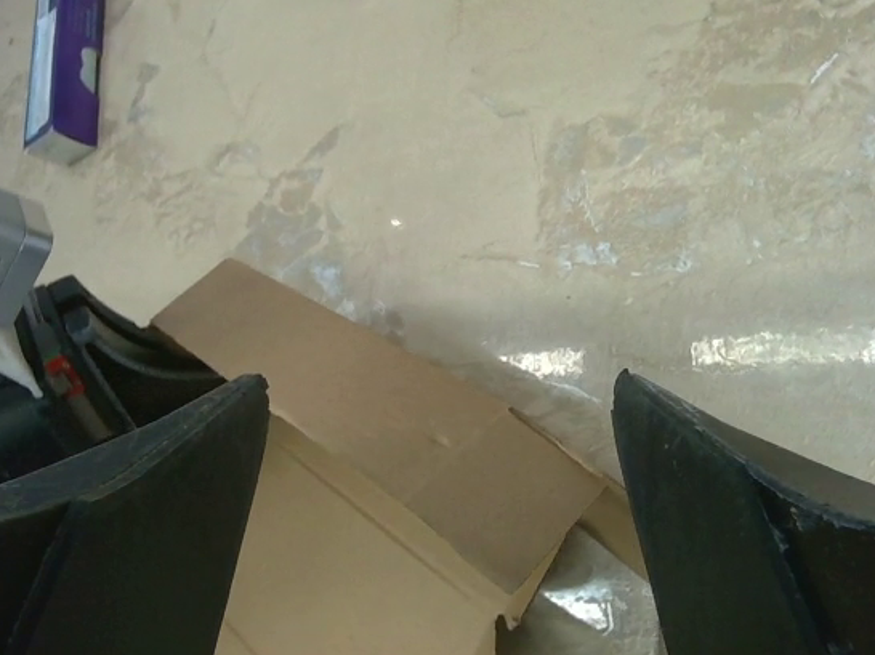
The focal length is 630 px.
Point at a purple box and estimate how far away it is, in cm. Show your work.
Location: (61, 125)
Endpoints: (30, 60), (99, 65)
Size in the image = sqrt((99 - 30)^2 + (65 - 60)^2) = 69 px
Physical size: about 5.9 cm
Depth = focal length * physical size / size in the image = 630 * 5.9 / 69 = 53.9 cm
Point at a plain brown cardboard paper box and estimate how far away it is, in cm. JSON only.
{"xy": [417, 572], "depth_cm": 29.9}
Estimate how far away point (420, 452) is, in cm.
20.1
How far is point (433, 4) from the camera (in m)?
0.380
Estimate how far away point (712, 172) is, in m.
0.275
